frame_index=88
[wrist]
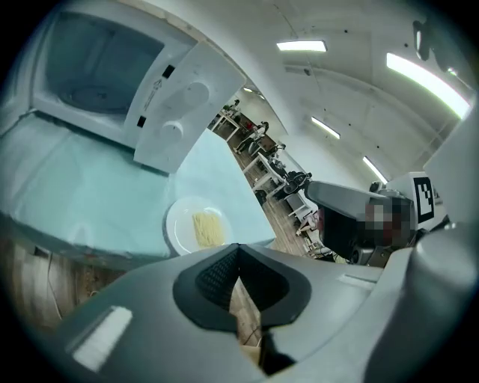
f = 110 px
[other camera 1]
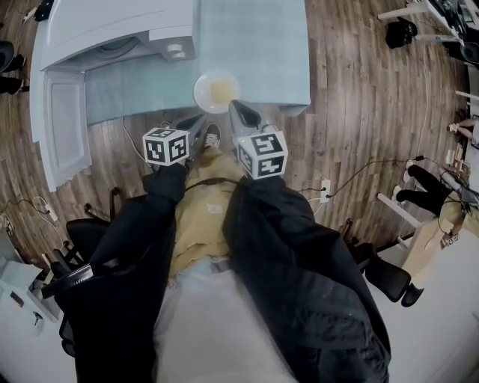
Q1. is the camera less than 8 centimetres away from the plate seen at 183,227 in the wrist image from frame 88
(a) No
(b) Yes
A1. (a)

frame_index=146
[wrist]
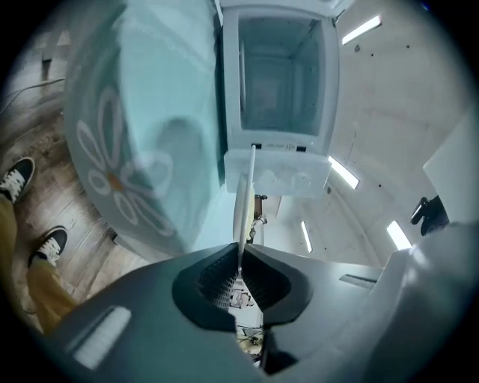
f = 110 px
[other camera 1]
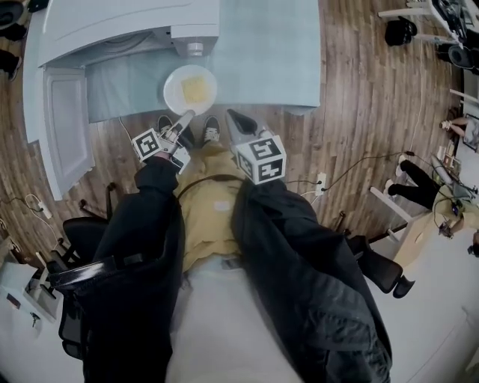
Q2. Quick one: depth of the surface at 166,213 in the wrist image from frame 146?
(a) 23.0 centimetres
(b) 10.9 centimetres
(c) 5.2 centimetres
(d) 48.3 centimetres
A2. (b)

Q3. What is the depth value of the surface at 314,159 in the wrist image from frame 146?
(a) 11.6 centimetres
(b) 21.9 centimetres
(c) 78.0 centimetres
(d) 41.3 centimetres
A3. (b)

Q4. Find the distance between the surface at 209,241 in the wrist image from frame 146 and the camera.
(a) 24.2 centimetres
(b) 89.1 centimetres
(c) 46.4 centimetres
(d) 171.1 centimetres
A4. (a)

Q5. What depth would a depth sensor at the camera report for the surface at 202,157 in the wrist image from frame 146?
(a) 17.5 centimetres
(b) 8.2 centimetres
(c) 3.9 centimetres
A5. (a)

